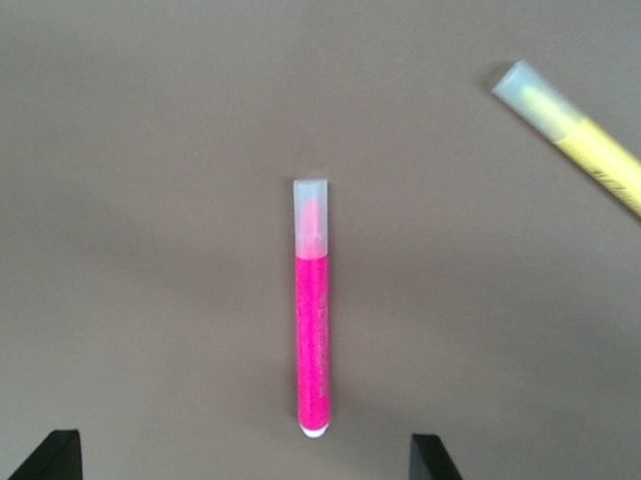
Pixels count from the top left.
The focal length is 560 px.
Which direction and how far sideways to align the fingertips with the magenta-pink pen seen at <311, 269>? About 2.3 cm to the right.
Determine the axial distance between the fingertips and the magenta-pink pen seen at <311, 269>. Approx. 10.3 cm.
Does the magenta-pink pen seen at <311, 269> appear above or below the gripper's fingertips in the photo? In the photo, the magenta-pink pen seen at <311, 269> is above the gripper's fingertips.
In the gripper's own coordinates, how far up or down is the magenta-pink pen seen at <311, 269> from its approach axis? It's 3.6 cm up in the gripper's frame.
